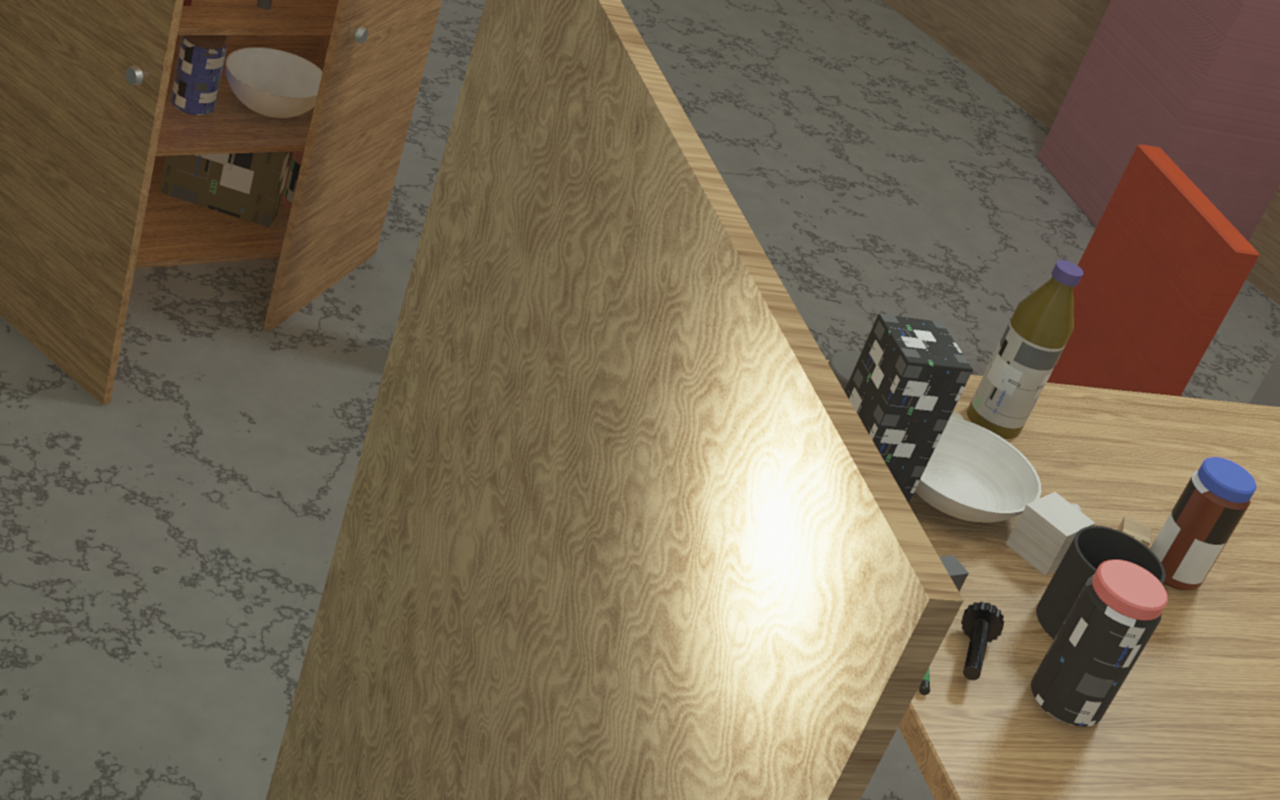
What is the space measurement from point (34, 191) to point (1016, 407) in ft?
5.228

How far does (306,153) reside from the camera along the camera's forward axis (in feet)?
9.907

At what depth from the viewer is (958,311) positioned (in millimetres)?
4040

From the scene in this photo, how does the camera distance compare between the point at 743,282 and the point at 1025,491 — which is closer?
the point at 743,282

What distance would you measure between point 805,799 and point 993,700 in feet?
2.224

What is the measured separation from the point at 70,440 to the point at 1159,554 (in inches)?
65.08

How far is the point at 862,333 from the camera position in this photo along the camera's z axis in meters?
3.831

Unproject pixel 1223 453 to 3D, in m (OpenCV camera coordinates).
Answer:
(0.675, 0.062, 2.182)

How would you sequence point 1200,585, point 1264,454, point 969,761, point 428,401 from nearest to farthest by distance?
point 969,761
point 428,401
point 1200,585
point 1264,454

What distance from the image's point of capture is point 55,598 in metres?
2.542

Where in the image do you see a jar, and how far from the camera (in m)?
[1099,643], 1.624 m

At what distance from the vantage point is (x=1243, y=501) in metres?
1.853

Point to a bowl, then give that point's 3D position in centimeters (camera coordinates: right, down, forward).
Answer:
[978, 475], at (35.3, 7.9, 196.4)

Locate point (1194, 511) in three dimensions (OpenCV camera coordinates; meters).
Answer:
(0.549, 0.110, 1.867)

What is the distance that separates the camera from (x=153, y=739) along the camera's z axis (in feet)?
7.848

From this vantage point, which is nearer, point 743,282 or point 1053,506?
point 743,282

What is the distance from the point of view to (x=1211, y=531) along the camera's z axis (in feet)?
6.124

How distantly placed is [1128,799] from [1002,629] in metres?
0.191

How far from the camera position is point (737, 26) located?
5008mm
